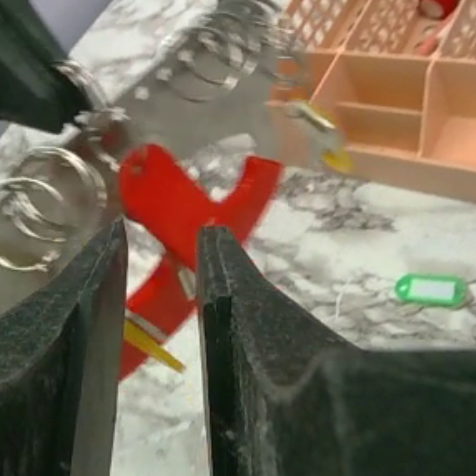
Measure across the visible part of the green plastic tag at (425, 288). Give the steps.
Actual size ≈ 4.8 cm
Endpoints: (397, 285), (466, 293)
Apparent size = √((466 - 397)² + (293 - 285)²) = 69 px
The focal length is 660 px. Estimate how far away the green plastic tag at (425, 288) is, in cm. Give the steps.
Depth = focal length × actual size / apparent size = 660 × 4.8 / 69 = 45.9 cm
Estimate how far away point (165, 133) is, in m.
0.185
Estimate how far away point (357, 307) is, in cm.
48.8
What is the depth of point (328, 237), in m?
0.539
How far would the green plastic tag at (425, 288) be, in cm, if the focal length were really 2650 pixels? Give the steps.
Depth = focal length × actual size / apparent size = 2650 × 4.8 / 69 = 184.3 cm
